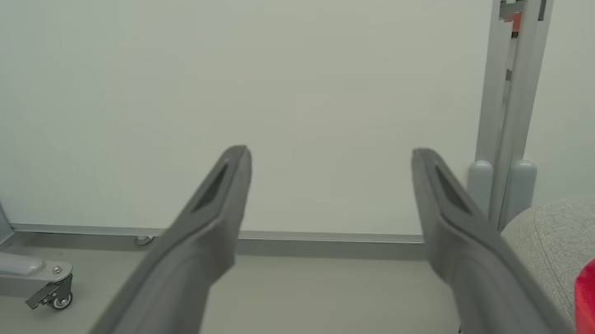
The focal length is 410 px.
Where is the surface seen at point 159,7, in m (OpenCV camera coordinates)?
(-0.206, -0.238, 0.586)

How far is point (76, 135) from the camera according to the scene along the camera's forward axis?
72.1 centimetres

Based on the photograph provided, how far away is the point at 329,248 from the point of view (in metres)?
0.789

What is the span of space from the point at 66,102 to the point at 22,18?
148 millimetres

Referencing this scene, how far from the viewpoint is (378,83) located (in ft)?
1.948

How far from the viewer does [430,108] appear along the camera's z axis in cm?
60.0

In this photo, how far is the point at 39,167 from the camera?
77.0cm

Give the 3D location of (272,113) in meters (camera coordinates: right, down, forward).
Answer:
(-0.039, -0.086, 0.644)

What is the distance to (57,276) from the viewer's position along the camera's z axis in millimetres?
731

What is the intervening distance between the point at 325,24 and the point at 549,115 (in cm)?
36.0

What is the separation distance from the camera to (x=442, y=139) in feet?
2.041

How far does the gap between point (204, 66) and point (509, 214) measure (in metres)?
0.542

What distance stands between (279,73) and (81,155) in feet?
1.329

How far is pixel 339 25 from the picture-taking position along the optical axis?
56.0 centimetres

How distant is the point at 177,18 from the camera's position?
23.21 inches

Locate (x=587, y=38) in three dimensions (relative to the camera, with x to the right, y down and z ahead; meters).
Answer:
(0.398, -0.176, 0.511)

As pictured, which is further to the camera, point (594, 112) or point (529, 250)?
point (594, 112)

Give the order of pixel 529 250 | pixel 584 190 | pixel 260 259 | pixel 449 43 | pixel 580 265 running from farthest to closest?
1. pixel 260 259
2. pixel 584 190
3. pixel 449 43
4. pixel 529 250
5. pixel 580 265

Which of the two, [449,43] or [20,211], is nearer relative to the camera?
[449,43]

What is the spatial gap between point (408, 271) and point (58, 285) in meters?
0.617

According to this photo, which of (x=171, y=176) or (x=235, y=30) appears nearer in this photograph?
(x=235, y=30)

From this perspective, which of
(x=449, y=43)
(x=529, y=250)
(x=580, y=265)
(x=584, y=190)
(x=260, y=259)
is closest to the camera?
(x=580, y=265)

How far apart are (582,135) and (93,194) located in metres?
0.847
